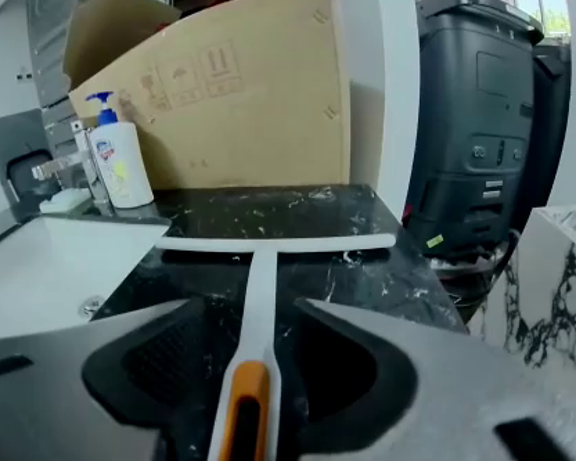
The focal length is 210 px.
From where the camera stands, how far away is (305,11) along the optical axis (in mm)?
172

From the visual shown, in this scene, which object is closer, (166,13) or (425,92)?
(166,13)

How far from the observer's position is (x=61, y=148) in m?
0.515

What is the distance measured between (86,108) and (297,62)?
40.4 cm

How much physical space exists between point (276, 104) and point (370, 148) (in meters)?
0.423

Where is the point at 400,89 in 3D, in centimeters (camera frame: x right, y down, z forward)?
(28.7, -32.3, 41.9)

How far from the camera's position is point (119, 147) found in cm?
23.6

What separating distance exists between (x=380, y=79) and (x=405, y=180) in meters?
0.275

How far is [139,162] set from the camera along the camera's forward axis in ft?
0.890

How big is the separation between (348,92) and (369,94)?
35.4cm

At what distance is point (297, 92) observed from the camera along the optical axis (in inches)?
9.67

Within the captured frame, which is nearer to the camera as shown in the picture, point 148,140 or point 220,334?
point 220,334

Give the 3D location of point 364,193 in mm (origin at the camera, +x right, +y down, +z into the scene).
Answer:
(114, -53, 304)

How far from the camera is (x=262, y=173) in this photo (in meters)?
0.335

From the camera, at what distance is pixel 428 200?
2.345 feet

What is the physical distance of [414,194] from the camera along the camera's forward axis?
739 millimetres

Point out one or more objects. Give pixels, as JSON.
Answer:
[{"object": "squeegee", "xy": [254, 305]}]

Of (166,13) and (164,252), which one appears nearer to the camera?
(164,252)
